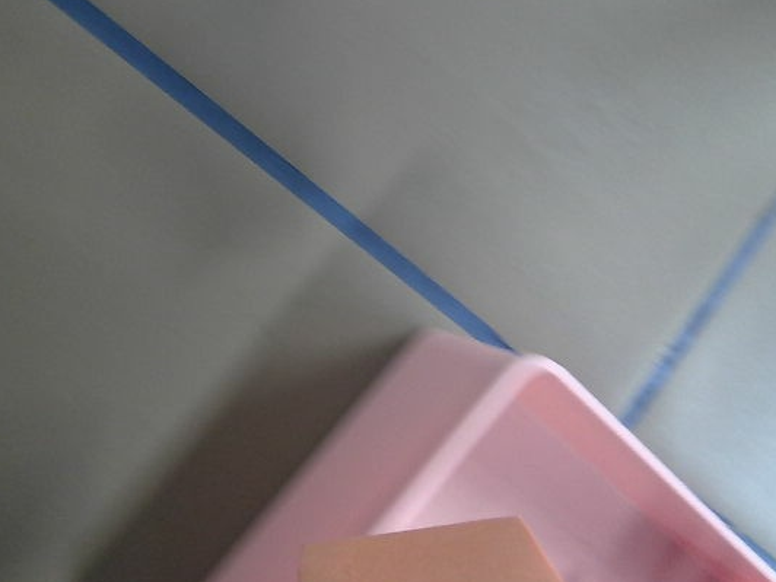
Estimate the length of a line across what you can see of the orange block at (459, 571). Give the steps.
True span: about 6.1 cm
Edge pixels: (299, 571), (556, 571)
Apparent span = 556 - 299 = 257 px
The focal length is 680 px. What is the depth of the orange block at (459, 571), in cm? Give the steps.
Distance from the camera = focal length * true span / apparent span = 680 * 6.1 / 257 = 16.1 cm
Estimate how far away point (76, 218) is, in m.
0.29
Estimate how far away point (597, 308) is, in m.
0.40
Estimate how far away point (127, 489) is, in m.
0.32
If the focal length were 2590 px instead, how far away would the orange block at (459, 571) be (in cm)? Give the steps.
Distance from the camera = focal length * true span / apparent span = 2590 * 6.1 / 257 = 61.5 cm
